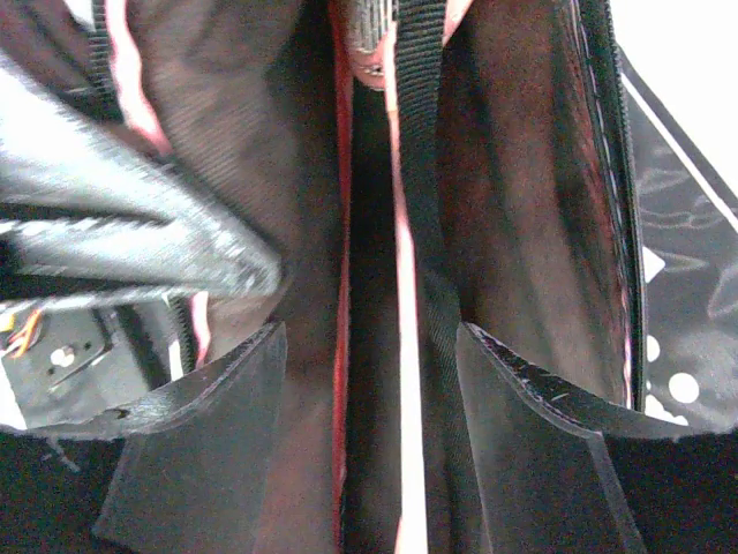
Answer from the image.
1. Could you estimate how far the spot at (113, 359) is from the camera?
a. 13 inches b. 20 inches
a
2. Depth reading at the spot at (81, 177)?
a. 4 inches b. 6 inches
a
3. Could you check which is nearer to the camera, the spot at (543, 523) or the spot at (14, 292)?
a. the spot at (543, 523) b. the spot at (14, 292)
a
4. Which one is more in the foreground, the spot at (35, 256) or the spot at (683, 504)?
a. the spot at (35, 256) b. the spot at (683, 504)
b
